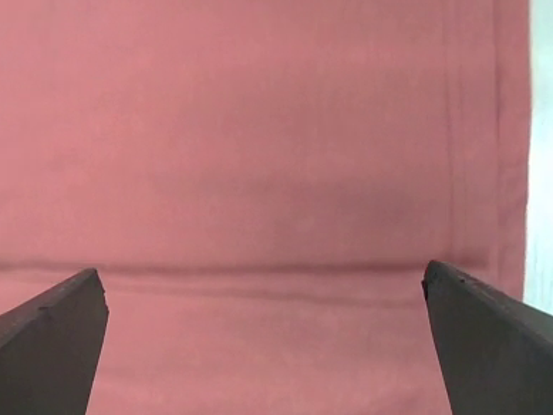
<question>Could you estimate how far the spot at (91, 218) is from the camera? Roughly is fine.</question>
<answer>The depth is 30 cm.</answer>
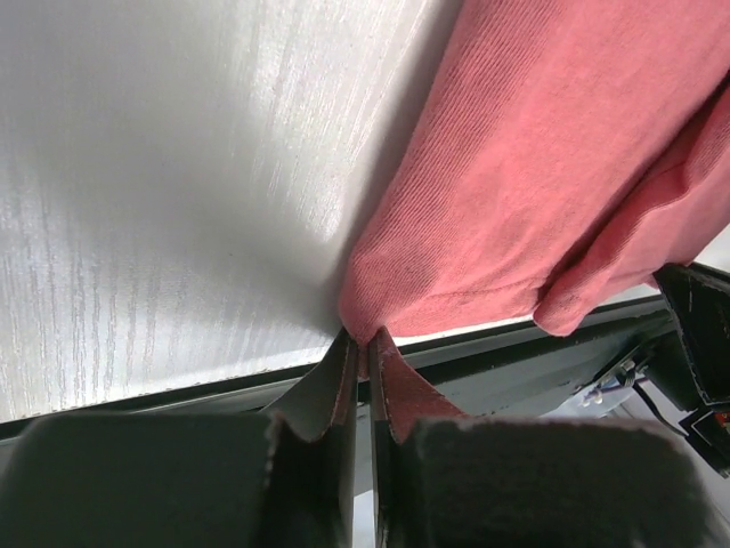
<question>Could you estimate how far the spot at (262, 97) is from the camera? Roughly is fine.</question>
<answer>The depth is 7 cm.</answer>
